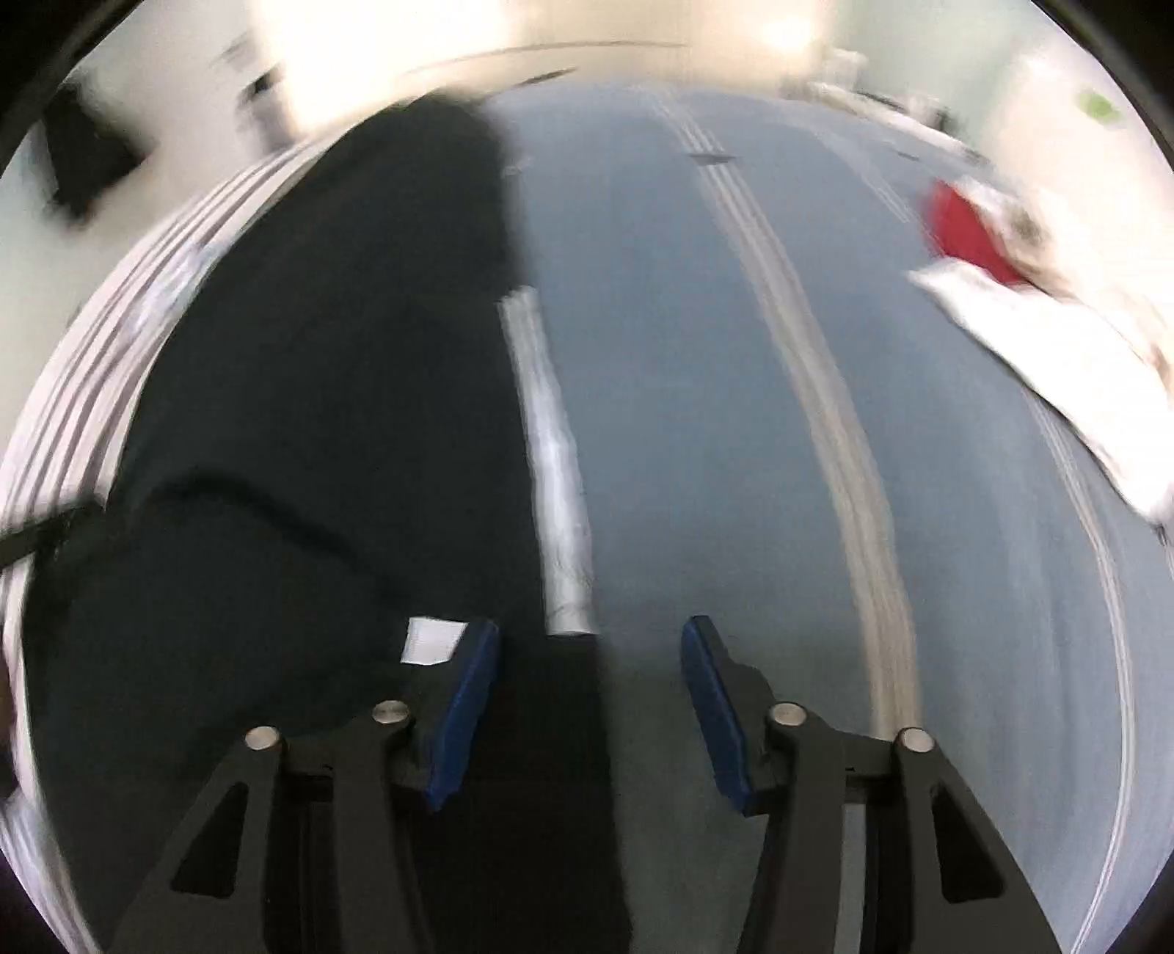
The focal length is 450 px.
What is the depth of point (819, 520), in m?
0.125
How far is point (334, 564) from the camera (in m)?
0.126
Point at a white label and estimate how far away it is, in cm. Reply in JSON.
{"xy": [434, 641], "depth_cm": 11.7}
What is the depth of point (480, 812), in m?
0.098
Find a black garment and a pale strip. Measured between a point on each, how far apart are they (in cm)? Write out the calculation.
Black garment: at (330, 366), depth ≈ 15.7 cm
Pale strip: at (555, 470), depth ≈ 13.7 cm
Gap in the image plane ≈ 10.6 cm
Depth gap = 15.7 - 13.7 = 2.0 cm
Total distance = sqrt(gap in the image plane^2 + depth gap^2) = sqrt(10.6^2 + 2.0^2) = 10.8 cm
